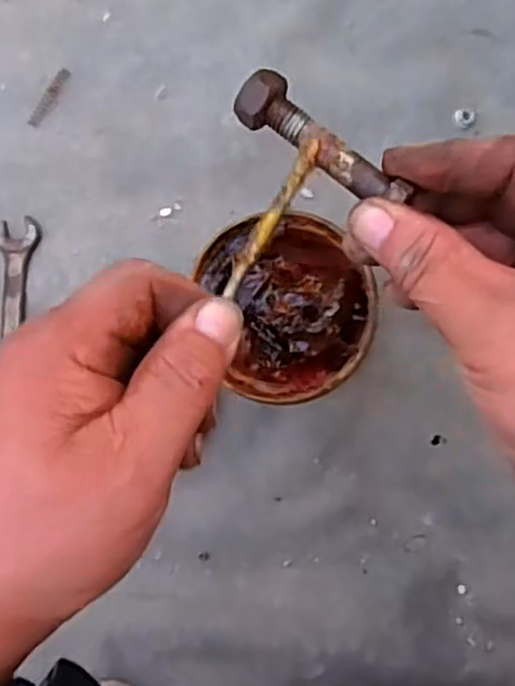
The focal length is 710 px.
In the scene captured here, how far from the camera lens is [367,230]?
230 millimetres

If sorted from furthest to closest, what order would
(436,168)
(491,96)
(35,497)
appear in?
(491,96)
(436,168)
(35,497)

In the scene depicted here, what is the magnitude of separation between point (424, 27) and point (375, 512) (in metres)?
0.39

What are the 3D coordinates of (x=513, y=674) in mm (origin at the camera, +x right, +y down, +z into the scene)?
(198, 255, 553)

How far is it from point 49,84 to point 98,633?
0.46 metres

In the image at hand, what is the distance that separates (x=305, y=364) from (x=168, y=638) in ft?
0.85

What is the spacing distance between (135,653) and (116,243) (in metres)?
0.34

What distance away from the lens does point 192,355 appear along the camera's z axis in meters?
0.22

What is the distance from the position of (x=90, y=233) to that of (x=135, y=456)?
0.44m

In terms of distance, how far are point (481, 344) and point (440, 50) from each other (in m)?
0.43

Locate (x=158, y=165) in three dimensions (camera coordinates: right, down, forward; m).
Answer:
(-0.083, -0.149, 0.594)

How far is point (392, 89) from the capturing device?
1.844 feet

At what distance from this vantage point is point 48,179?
61.1cm

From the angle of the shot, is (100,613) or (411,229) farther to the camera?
(100,613)

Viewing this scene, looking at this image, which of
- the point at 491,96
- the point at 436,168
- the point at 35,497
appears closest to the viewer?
the point at 35,497

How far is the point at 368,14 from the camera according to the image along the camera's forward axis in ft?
1.86

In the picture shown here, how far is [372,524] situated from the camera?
580mm

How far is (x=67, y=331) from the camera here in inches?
8.54

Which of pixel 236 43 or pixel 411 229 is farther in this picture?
pixel 236 43

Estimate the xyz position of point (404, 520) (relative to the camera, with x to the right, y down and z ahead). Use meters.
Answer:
(0.119, 0.142, 0.574)

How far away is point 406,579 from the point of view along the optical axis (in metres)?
0.57

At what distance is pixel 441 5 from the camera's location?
0.56m
